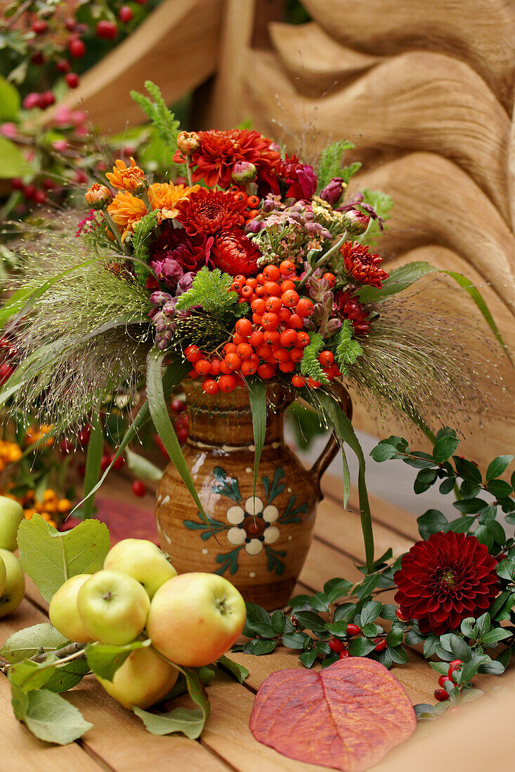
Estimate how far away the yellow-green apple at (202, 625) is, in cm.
157.8
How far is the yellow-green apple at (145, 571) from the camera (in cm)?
161.5
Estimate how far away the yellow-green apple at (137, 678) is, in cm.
159.4
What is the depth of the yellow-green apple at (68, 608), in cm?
161.3
